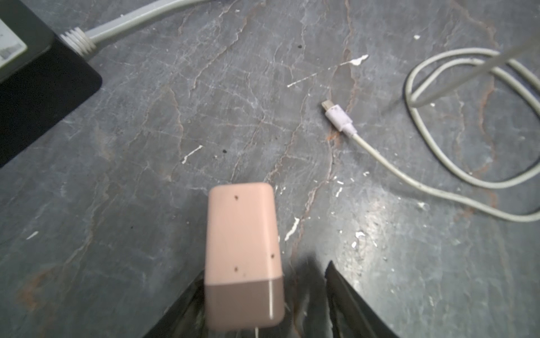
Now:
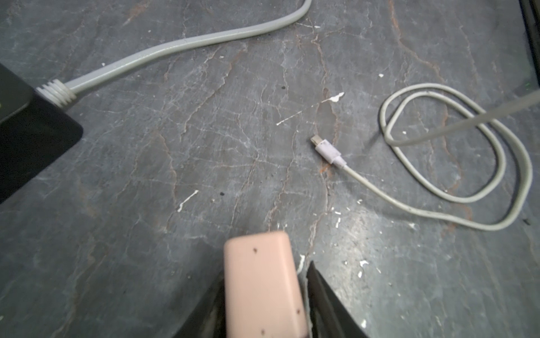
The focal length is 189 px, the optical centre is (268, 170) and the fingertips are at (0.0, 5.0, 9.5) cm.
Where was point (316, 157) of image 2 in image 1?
[325, 124]
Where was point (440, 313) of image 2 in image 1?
[435, 294]
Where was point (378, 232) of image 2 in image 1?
[381, 206]
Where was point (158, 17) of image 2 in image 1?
out of view
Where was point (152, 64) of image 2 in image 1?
[167, 17]
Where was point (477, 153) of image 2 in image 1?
[522, 135]
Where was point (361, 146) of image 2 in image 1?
[378, 115]
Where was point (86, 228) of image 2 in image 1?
[102, 169]
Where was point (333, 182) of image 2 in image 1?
[340, 151]
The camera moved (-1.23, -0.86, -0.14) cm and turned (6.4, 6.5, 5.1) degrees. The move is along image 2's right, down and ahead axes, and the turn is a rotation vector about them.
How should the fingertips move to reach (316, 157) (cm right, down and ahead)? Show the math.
Match in image 1: (325, 124)
Lens distortion: small
Corrected for the turn = (325, 124) rotated by (-6.4, -6.5, -5.1) degrees = (298, 143)
Disparity in x = 298 - 316 = -18 px
Pixels from centre = 298 - 268 = 30 px
Depth = (focal length × move right - pixels from centre × move ahead) / disparity = (189 × (-1.23) - 30 × (-0.14)) / (-18) = (-232.47 - (-4.2)) / (-18) = -228.27 / (-18) = 12.7 cm
Right of the camera = (x - centre x) × depth / focal length = (316 - 268) × 12.7 / 189 = 3.2 cm
Down from the camera = (y - centre y) × depth / focal length = (157 - 170) × 12.7 / 189 = -0.9 cm
From the fingertips = (right, down, depth) - fingertips = (3.2, -0.9, 12.7) - (0.0, 5.0, 9.5) = (3.2, -5.9, 3.2) cm
Between the fingers? no
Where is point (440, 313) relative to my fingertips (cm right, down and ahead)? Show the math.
Match in image 1: (435, 294)
Lens distortion: small
Corrected for the turn = (435, 294) rotated by (-6.4, -6.5, -5.1) degrees = (421, 298)
Disparity in x = 421 - 440 = -19 px
Pixels from centre = 421 - 268 = 153 px
Depth = (focal length × move right - pixels from centre × move ahead) / disparity = (189 × (-1.23) - 153 × (-0.14)) / (-19) = (-232.47 - (-21.42)) / (-19) = -211.05 / (-19) = 11.1 cm
Right of the camera ≈ 10.2 cm
Down from the camera ≈ 7.9 cm
From the fingertips = (right, down, depth) - fingertips = (10.2, 7.9, 11.1) - (0.0, 5.0, 9.5) = (10.2, 2.9, 1.6) cm
Between the fingers? no
